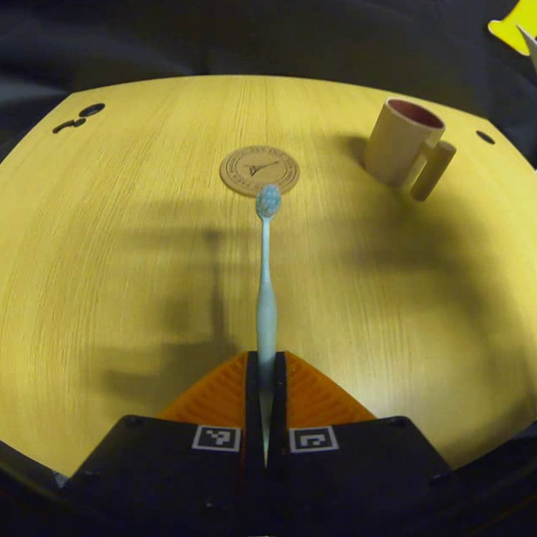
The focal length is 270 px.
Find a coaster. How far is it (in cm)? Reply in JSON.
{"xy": [259, 170], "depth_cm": 30.5}
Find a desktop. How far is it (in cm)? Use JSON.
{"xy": [82, 264], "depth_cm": 21.8}
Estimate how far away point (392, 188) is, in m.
0.306
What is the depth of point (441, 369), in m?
0.178
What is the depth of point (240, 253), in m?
0.241
